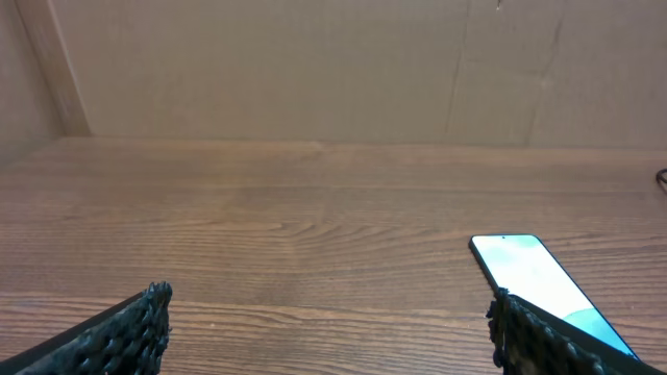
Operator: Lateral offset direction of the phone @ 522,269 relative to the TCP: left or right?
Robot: right
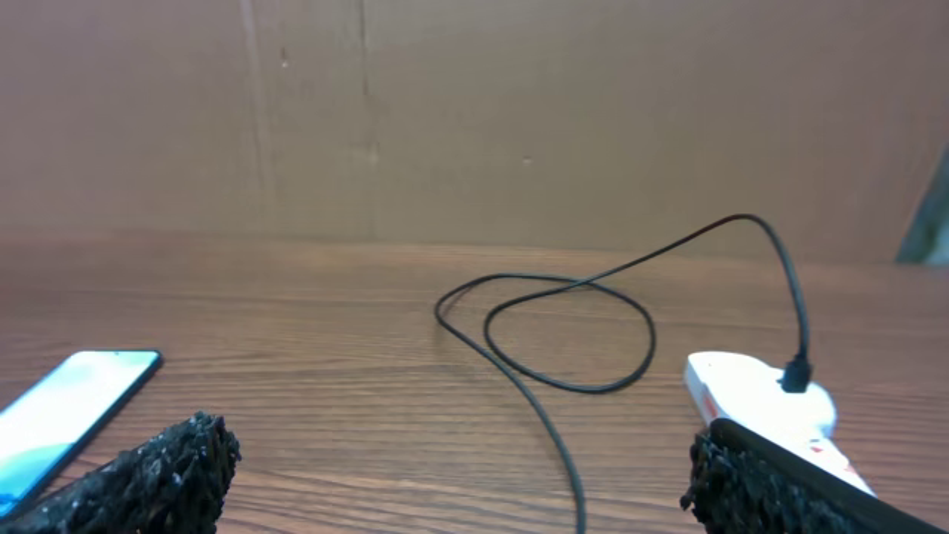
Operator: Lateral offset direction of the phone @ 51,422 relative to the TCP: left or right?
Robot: left
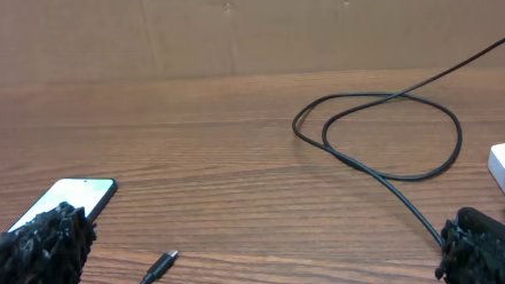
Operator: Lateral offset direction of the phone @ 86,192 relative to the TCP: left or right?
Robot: left
